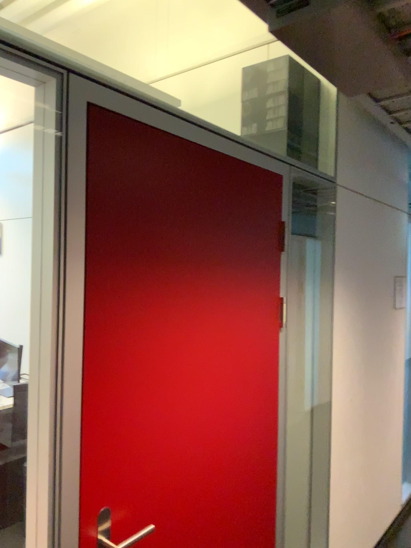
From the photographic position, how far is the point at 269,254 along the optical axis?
5.72 feet

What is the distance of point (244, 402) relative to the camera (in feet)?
5.29

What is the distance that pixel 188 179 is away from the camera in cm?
136

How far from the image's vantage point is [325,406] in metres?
2.24

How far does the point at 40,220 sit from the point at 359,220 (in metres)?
1.98

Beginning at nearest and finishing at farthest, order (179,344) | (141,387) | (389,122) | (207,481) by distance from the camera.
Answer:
(141,387)
(179,344)
(207,481)
(389,122)

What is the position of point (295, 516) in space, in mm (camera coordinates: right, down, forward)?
(426, 1164, 2133)

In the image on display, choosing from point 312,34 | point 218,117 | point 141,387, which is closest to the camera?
point 312,34

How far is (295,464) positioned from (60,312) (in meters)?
1.61

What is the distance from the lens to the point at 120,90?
114 cm

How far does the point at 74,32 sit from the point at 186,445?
3128mm

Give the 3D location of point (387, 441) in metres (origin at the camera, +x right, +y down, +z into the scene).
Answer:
(1.22, 1.15, 3.02)

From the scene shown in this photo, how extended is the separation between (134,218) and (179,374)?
0.49 metres

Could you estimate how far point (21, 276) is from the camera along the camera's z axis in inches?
165

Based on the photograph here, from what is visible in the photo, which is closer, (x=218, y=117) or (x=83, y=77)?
(x=83, y=77)

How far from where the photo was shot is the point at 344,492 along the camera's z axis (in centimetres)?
241

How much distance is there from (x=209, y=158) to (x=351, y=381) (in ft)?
5.27

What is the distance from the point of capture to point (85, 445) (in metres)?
1.07

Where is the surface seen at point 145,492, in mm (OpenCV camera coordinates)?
(-161, 611, 1237)

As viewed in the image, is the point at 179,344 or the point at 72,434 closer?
the point at 72,434

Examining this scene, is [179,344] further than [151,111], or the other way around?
[179,344]

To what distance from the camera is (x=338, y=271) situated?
229 cm

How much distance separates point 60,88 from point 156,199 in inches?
14.5
